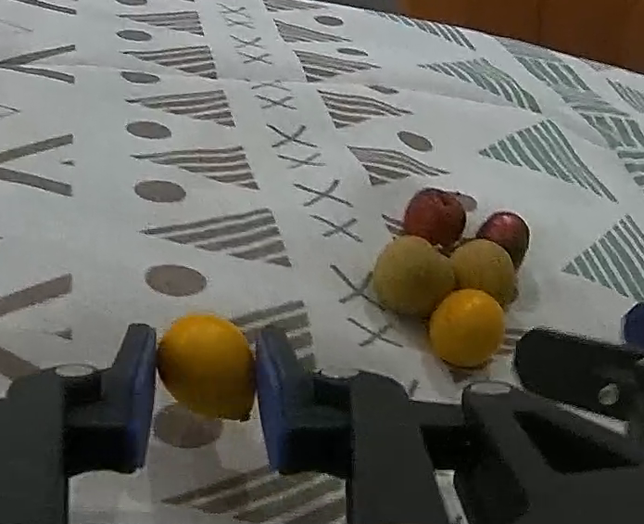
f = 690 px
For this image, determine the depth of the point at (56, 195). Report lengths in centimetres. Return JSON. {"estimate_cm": 22.7}
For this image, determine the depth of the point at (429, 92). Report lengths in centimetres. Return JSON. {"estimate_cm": 37.1}
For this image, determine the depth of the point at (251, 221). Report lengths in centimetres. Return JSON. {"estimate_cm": 24.4}
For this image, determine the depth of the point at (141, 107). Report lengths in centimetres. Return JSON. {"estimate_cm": 28.8}
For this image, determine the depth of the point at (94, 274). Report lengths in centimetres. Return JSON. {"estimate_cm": 20.2}
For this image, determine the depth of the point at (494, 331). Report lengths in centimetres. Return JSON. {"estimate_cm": 21.8}
